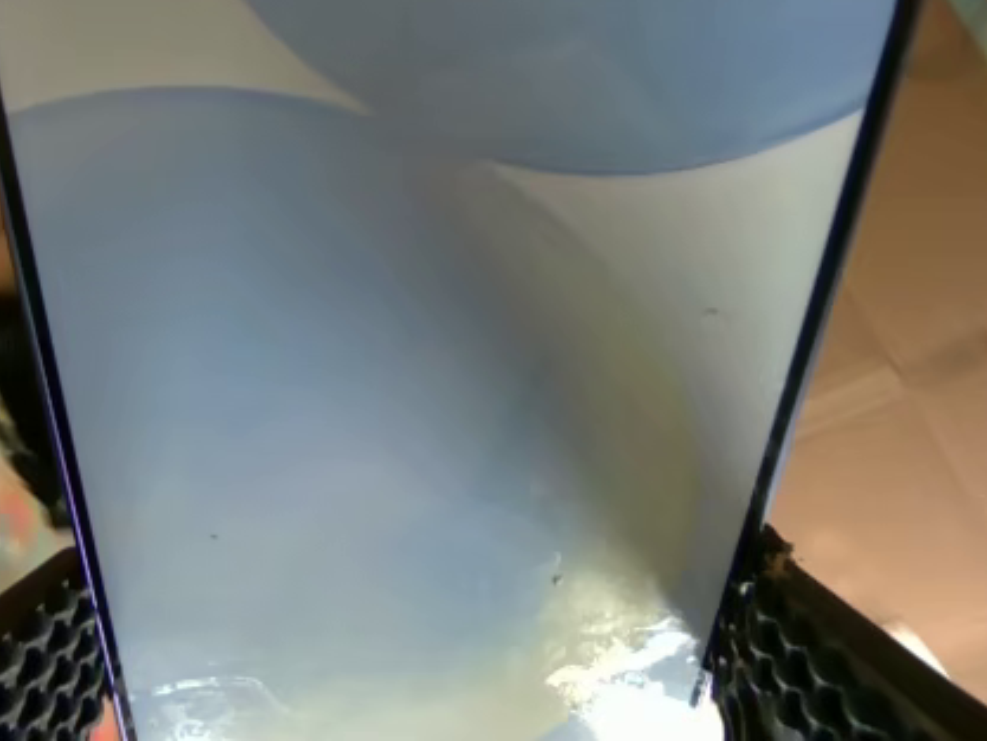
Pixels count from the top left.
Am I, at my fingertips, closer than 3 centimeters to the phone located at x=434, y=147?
No.

